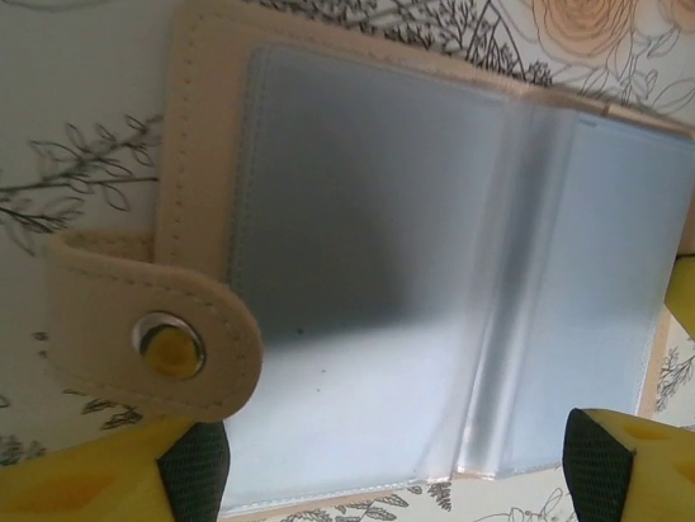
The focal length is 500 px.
Is the card holder near <441, 235> beyond where the jaws end up after a 0.02 metres advance along their pointing direction? Answer: yes
Am I, at my fingertips, closer than 0.068 metres to the metal snap near <169, 346>? Answer: yes
Aligning with the card holder near <441, 235>. Lateral correction? Vertical correction? Answer: Pointing the fingers straight at the card holder near <441, 235> calls for a shift of 0.011 metres to the right and 0.027 metres up.
